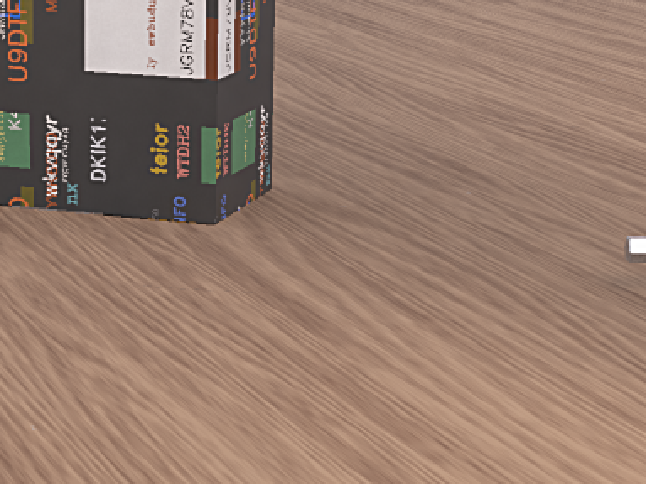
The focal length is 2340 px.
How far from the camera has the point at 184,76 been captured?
760mm

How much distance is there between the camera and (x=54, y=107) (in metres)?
0.775

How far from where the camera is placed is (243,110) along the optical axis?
30.93 inches

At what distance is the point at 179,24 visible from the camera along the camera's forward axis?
75.6 cm

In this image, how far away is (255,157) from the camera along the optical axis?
2.634 feet

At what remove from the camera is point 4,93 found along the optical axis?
2.558ft

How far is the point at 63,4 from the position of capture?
0.766 metres

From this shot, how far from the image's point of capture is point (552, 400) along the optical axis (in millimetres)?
587
